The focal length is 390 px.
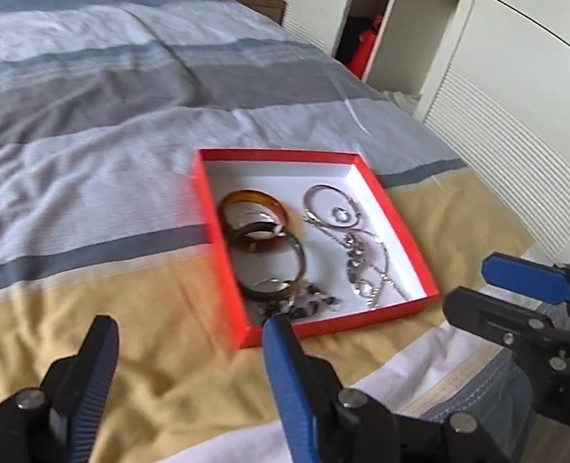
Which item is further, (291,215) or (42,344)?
(291,215)

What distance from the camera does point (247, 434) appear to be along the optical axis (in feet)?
0.782

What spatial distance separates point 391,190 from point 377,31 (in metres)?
1.374

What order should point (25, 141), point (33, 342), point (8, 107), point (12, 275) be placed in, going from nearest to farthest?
point (33, 342) → point (12, 275) → point (25, 141) → point (8, 107)

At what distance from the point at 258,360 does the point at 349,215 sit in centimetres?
21.9

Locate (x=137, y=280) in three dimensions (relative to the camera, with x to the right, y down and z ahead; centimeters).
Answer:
(-12.0, 4.1, 30.1)

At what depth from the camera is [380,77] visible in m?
1.613

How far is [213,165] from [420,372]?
0.958 feet

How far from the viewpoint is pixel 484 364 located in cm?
33.7

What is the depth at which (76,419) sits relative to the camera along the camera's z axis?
67mm

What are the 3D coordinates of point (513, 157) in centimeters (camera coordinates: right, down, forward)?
(76.1, -22.5, 109.4)

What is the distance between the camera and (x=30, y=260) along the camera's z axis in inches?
10.73

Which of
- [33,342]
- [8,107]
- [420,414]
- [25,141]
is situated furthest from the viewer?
[8,107]

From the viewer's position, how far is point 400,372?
0.309 m

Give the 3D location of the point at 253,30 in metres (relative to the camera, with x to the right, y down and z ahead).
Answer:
(-0.054, -0.464, 0.815)

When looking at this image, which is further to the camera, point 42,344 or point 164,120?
point 164,120

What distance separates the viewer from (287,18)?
175.8 cm

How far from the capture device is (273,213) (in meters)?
0.409

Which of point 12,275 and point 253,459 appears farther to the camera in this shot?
point 12,275

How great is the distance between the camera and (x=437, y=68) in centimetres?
123.6

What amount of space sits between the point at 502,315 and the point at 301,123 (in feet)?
1.456

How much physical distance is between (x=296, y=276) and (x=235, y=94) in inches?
13.36

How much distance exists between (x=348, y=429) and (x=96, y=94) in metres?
0.522
